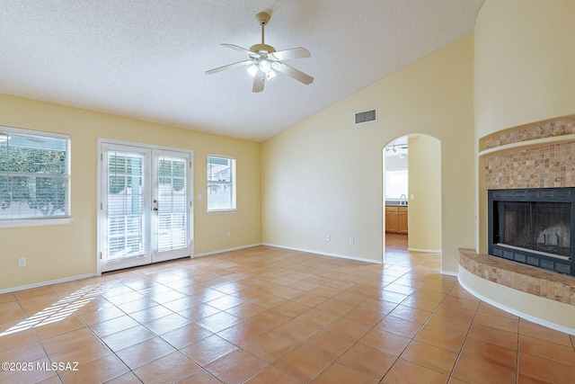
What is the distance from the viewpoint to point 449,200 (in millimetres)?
4332

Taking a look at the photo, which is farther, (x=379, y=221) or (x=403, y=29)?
(x=379, y=221)

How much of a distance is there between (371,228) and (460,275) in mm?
1570

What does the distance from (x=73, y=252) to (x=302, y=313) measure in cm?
358

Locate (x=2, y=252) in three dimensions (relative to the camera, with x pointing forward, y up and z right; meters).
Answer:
(3.66, -0.77, -3.66)

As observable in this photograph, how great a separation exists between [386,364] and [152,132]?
16.3 feet

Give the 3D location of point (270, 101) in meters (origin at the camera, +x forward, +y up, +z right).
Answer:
(5.10, 1.62, -0.30)

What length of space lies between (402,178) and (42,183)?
9.43 meters

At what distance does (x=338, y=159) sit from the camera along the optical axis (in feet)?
18.4

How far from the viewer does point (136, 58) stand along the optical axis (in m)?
3.44

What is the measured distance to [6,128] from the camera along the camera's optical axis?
369cm

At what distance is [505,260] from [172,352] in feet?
12.3

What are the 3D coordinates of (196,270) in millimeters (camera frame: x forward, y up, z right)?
(4746, -1301, -1517)

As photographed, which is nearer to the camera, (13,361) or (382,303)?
(13,361)

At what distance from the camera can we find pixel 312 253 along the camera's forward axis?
6.04 meters

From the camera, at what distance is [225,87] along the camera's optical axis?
175 inches

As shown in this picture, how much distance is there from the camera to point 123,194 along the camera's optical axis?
15.6ft

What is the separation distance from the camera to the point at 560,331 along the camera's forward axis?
2.55m

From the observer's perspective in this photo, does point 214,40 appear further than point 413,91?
No

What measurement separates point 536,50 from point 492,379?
292cm

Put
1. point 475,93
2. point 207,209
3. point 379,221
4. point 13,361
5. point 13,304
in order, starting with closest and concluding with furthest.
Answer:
point 13,361, point 13,304, point 475,93, point 379,221, point 207,209

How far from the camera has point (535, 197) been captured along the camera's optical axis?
3123 millimetres

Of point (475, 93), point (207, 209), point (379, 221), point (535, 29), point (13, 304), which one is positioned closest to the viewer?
point (535, 29)
